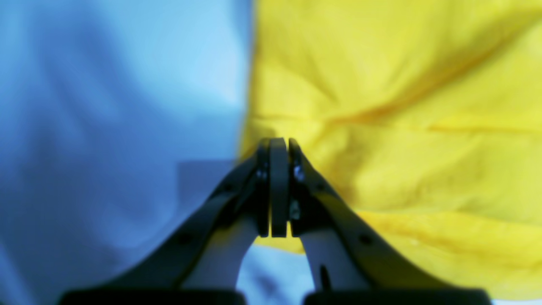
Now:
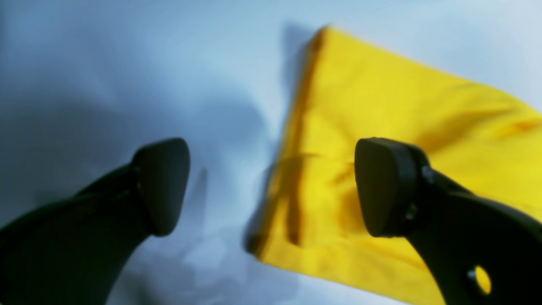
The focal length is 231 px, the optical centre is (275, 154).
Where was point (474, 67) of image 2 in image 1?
out of view
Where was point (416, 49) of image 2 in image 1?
out of view
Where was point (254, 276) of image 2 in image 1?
[247, 251]
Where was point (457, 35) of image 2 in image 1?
out of view
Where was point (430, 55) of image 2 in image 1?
out of view
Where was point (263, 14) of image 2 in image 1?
out of view
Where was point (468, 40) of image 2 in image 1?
out of view
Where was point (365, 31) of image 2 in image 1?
out of view
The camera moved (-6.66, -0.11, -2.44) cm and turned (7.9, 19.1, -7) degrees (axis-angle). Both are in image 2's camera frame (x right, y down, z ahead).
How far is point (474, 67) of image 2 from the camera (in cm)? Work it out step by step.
Same point in image 1: out of view, so can't triangulate
Estimated depth ≈ 20.4 cm
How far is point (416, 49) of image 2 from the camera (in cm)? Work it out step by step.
Same point in image 1: out of view, so can't triangulate
Estimated depth ≈ 19.9 cm
